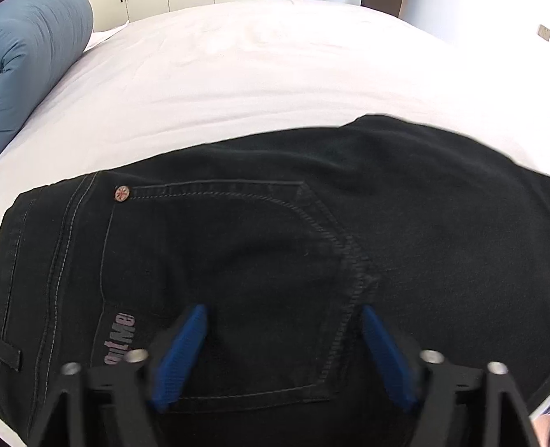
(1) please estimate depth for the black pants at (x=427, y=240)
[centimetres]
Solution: about 13.8cm
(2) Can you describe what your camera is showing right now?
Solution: A pair of black denim pants lies on a white fabric surface, with a blue-grey padded item at the upper left and my dark gripper fingers at the bottom.
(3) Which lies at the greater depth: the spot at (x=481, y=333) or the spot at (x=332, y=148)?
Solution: the spot at (x=332, y=148)
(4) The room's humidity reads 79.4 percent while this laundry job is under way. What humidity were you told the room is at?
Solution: 79.4 percent.
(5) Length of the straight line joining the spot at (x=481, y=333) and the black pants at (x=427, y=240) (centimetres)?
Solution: about 7.2cm
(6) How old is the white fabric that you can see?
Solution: I can't tell its age from a photo.
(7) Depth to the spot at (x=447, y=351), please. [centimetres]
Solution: about 10.4cm
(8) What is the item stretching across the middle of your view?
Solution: A pair of black denim pants.
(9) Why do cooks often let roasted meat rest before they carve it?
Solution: Resting helps the meat hold on to its juices when it is cut.
